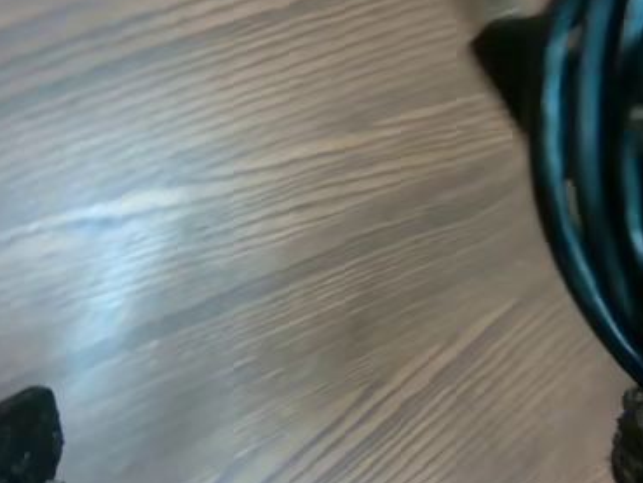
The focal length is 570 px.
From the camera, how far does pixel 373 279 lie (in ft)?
1.269

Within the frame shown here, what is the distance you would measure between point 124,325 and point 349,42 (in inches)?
9.93

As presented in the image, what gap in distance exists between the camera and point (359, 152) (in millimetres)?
401

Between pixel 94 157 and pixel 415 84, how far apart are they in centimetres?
24.2

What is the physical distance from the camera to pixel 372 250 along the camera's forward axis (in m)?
0.391

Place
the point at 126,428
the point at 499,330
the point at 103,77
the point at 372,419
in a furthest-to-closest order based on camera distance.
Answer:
1. the point at 499,330
2. the point at 372,419
3. the point at 103,77
4. the point at 126,428

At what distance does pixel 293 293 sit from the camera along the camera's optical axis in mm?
360

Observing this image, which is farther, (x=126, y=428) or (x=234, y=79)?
(x=234, y=79)

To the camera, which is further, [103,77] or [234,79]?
[234,79]

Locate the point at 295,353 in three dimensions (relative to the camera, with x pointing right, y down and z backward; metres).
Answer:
(-0.016, 0.069, -0.353)

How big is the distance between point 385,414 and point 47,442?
0.302 m

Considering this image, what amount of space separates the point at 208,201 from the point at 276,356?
4.04 inches

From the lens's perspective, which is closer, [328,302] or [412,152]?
[328,302]

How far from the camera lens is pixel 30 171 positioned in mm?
308

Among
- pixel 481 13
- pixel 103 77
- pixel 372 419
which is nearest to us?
pixel 103 77

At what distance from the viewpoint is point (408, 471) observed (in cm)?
37.2

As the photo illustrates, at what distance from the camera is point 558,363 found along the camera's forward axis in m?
0.446

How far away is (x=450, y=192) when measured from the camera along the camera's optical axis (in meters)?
0.430

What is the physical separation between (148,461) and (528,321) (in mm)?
292

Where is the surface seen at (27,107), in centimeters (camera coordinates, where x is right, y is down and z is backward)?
(-16.1, -7.3, -31.3)

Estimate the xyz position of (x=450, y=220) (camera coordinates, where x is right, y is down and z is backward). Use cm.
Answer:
(9.8, -1.6, -42.5)

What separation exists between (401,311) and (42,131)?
247 millimetres

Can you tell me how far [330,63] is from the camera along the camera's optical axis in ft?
1.325
